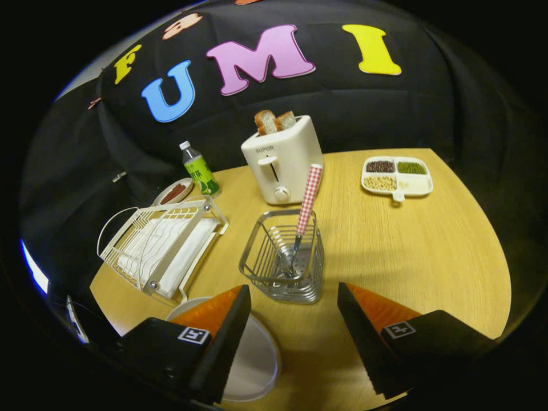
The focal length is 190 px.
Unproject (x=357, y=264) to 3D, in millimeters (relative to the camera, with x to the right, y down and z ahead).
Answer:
(114, 93, 228)

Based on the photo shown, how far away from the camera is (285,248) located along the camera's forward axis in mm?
258

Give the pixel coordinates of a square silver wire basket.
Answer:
(283, 264)

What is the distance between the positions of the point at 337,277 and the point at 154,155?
106.3 centimetres

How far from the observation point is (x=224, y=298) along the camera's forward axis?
0.117m

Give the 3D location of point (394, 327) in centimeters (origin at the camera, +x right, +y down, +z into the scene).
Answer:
(5.5, 6.7, 5.5)

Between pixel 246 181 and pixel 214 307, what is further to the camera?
pixel 246 181

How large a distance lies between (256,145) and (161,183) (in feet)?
3.089

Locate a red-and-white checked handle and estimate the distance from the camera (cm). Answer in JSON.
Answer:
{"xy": [307, 201], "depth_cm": 19.6}

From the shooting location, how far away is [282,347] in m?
0.164

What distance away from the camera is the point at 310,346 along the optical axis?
15.4 cm

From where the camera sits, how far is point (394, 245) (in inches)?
8.83

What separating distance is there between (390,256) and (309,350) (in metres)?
0.180

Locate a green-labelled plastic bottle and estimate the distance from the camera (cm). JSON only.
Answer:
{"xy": [198, 169], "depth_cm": 49.3}

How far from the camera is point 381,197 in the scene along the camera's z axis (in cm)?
31.6

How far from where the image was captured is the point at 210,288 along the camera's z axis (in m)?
0.282

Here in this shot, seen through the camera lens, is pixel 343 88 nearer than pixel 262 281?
No

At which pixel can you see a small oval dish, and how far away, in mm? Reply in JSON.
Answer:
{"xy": [174, 193], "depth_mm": 691}

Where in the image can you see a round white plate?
(257, 356)

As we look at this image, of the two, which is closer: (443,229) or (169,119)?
(443,229)

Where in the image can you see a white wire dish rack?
[162,245]

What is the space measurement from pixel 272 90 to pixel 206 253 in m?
0.602

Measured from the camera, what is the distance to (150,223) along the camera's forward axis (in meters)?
0.568
